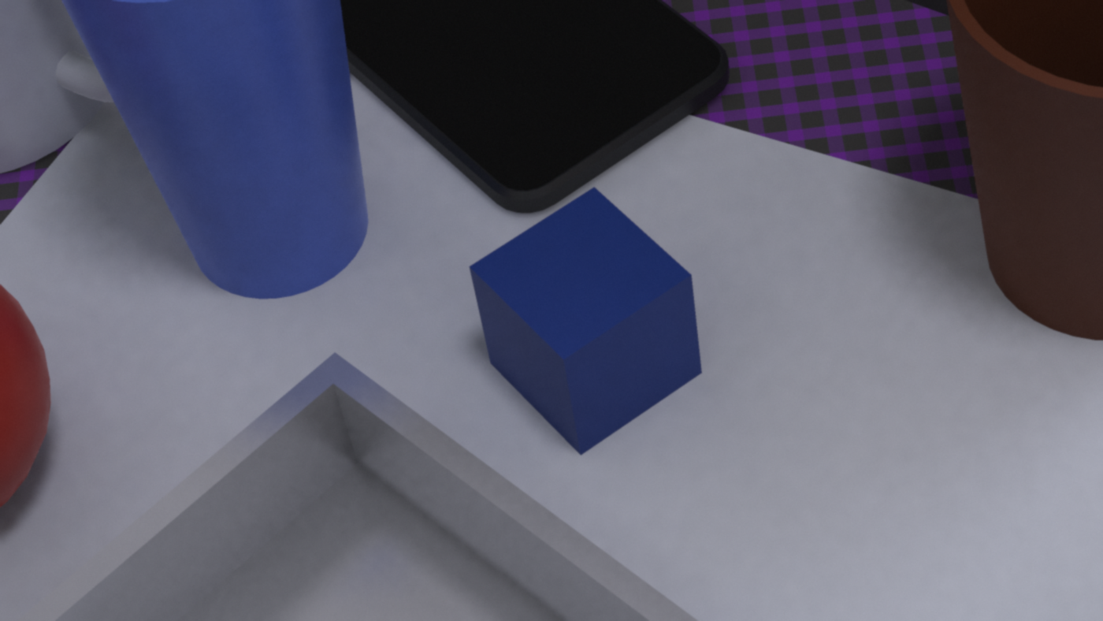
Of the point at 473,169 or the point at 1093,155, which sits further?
the point at 473,169

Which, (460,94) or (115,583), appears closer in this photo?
(115,583)

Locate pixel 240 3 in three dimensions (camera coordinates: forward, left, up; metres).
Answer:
(0.493, 0.067, 0.066)

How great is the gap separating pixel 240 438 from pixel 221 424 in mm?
47

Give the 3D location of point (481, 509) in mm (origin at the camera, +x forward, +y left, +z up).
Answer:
(497, 15, -43)

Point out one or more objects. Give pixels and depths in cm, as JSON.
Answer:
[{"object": "block", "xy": [588, 319], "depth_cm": 51.5}]

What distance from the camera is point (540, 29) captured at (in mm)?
617

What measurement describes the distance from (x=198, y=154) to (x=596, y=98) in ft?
0.383

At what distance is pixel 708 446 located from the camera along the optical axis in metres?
0.534

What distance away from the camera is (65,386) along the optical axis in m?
0.568

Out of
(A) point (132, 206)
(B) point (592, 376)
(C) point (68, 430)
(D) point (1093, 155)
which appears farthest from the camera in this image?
(A) point (132, 206)

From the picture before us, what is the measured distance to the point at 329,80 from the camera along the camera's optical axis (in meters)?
0.534

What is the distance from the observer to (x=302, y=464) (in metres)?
0.522

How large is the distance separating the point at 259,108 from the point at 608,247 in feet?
0.280

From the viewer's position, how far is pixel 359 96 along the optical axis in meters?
0.620

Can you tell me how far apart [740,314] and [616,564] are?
4.01 inches

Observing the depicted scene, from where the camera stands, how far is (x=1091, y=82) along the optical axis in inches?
21.79

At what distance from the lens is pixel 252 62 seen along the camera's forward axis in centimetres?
50.8
